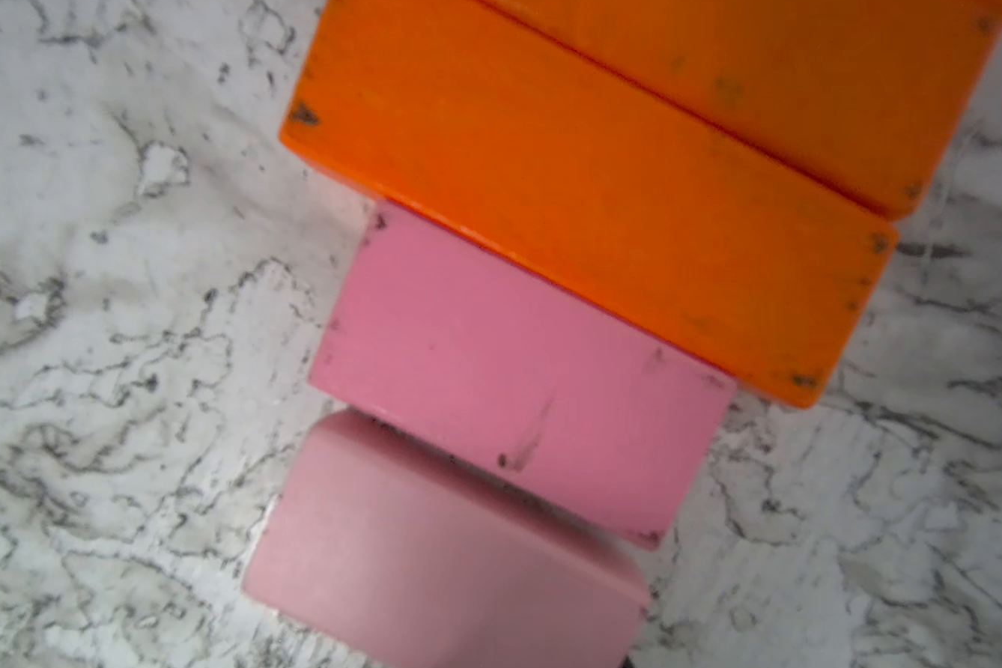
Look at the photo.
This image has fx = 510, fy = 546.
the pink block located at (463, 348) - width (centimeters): 2.8
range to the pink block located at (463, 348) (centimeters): 7.6
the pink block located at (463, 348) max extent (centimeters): 5.9
